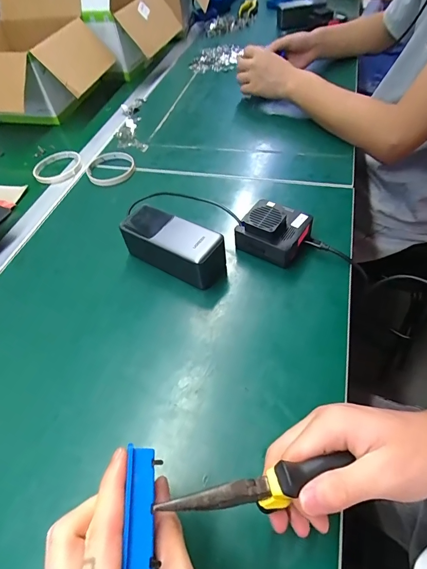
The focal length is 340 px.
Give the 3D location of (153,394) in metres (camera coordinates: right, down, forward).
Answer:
(-0.059, 0.109, 0.337)

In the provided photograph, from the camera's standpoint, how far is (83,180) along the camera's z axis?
0.557 m

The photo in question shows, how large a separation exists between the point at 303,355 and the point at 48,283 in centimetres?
33.8

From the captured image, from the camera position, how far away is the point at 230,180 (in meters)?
0.544

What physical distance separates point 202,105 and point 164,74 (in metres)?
0.226

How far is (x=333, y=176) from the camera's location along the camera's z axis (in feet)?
1.663

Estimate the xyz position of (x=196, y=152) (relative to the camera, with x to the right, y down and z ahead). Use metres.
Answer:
(-0.030, -0.233, 0.598)

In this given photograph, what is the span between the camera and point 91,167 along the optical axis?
1.895 ft

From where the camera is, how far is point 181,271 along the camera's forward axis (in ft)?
1.327

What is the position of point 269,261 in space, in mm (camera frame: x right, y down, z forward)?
(71, -29, 426)

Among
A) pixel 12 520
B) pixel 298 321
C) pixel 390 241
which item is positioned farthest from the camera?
pixel 390 241

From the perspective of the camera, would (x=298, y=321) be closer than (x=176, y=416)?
No

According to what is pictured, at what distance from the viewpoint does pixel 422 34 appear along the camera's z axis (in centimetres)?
45.0

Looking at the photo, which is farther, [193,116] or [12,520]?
[193,116]

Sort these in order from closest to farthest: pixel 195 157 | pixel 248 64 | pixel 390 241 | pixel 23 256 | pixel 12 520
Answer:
1. pixel 12 520
2. pixel 23 256
3. pixel 195 157
4. pixel 248 64
5. pixel 390 241

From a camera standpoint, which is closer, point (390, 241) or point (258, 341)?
point (258, 341)

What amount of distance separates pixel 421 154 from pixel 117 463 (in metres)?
0.617

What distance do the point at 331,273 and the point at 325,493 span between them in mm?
258

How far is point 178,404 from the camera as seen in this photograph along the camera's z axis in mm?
328

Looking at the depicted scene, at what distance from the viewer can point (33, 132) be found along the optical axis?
2.341ft

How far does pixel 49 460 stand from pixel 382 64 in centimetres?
90.8

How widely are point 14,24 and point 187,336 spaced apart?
2.669ft

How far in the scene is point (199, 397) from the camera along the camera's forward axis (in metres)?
0.330
